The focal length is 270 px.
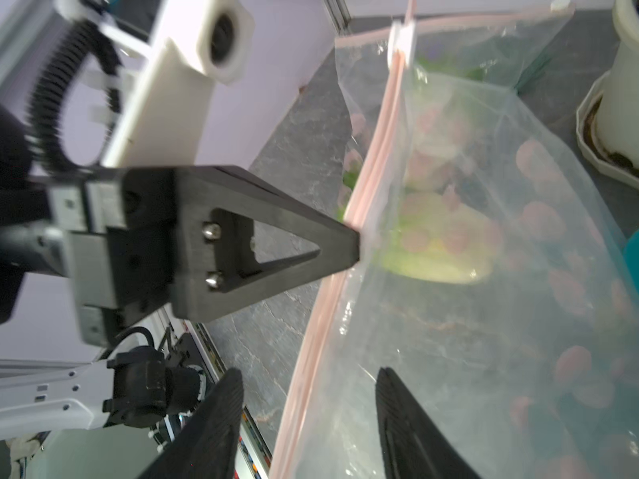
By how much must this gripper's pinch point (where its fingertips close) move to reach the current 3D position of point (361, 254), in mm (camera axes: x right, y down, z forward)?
(23, -42, 25)

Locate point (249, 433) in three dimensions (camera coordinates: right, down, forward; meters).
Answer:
(-0.102, 0.260, 0.388)

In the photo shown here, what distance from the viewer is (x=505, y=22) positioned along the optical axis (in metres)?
0.294

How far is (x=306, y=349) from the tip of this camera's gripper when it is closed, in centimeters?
2.5

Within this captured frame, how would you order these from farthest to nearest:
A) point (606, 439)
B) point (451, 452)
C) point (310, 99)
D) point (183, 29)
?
point (310, 99), point (606, 439), point (183, 29), point (451, 452)

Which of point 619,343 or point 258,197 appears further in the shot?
point 619,343

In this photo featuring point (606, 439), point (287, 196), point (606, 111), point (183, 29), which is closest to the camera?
point (183, 29)

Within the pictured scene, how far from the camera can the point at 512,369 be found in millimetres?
281

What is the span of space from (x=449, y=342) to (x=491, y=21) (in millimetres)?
333

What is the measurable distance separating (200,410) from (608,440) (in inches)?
13.18

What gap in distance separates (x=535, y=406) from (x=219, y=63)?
0.356m

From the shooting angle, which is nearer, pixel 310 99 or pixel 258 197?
pixel 258 197

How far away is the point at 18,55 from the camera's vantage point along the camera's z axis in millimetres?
339

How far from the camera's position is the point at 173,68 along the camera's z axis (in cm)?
9.3

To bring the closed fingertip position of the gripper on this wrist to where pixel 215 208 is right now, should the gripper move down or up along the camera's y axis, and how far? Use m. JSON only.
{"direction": "up", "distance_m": 0.060}

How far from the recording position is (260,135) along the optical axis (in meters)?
0.647

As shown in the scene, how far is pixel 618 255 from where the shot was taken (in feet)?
0.892

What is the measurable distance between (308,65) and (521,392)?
691 mm

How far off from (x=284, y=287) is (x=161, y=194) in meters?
0.058

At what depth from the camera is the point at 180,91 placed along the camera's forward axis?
0.328ft

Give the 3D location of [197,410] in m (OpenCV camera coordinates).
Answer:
(-0.033, 0.043, 0.072)

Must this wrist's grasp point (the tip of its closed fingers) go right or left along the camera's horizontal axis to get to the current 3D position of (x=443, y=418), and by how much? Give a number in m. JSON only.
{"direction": "right", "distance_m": 0.133}

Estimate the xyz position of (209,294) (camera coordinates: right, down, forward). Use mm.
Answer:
(-45, 20, 106)

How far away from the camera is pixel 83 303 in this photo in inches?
3.32

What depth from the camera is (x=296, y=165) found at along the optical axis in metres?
0.539

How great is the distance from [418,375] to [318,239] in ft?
0.896

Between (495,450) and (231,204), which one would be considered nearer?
(231,204)
